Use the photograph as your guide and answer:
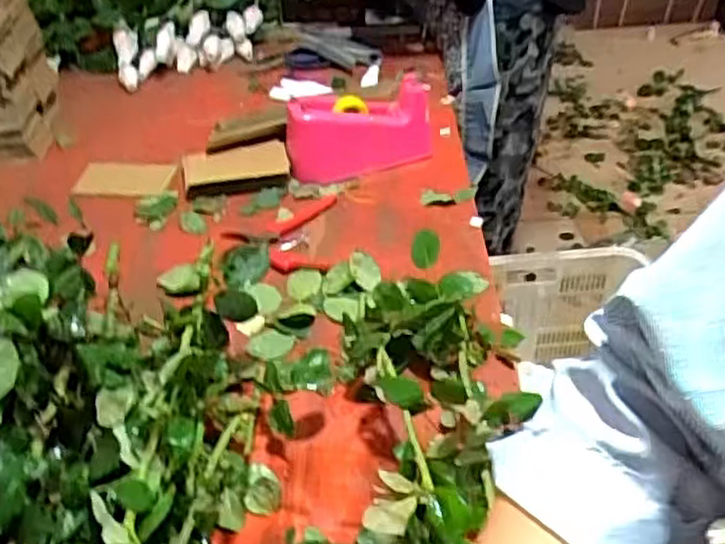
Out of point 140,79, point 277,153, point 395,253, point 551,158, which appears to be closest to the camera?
point 395,253

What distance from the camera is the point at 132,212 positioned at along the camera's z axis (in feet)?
3.37

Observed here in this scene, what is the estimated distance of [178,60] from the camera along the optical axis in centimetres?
137.6

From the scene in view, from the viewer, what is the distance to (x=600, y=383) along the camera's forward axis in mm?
340

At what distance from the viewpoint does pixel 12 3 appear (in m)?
1.11

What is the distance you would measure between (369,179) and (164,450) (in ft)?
1.96

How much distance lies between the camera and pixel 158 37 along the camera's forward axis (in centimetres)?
134.2

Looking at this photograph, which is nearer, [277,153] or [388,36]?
[277,153]

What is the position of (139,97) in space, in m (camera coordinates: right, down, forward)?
(-0.376, -0.293, 1.265)

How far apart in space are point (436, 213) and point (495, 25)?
56.4cm

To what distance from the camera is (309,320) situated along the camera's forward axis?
0.84 meters

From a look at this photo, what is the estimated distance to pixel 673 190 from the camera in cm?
269.8

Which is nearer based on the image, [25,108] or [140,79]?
[25,108]

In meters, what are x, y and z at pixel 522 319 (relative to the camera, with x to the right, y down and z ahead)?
(0.372, 0.113, 1.776)

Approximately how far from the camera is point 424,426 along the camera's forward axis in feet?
2.41

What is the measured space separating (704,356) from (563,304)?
5.030 feet

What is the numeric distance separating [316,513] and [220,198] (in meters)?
0.52

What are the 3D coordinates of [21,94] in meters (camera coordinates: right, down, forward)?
(-0.517, -0.269, 1.127)

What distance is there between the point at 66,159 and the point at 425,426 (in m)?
0.78

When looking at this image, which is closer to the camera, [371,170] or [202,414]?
[202,414]

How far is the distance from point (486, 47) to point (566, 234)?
1.13 m

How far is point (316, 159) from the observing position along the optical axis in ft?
3.56

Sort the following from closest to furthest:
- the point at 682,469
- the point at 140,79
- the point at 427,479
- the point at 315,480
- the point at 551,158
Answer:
the point at 682,469, the point at 427,479, the point at 315,480, the point at 140,79, the point at 551,158
